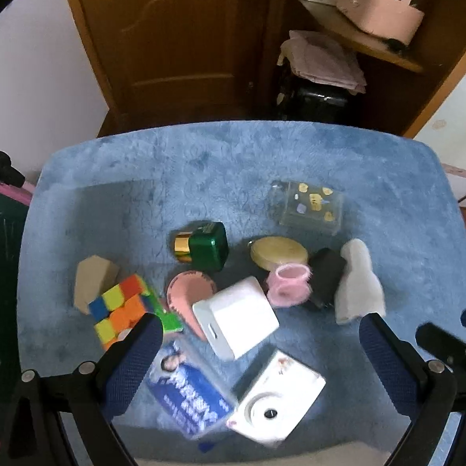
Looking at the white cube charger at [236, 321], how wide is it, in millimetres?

About 61 millimetres

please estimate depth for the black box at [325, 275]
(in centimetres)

About 22.4 centimetres

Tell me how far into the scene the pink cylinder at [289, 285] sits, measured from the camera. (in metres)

About 0.142 metres

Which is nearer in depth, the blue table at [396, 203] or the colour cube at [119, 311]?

The colour cube

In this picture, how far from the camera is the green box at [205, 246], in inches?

About 8.0 inches

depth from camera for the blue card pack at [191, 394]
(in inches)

About 6.7 inches

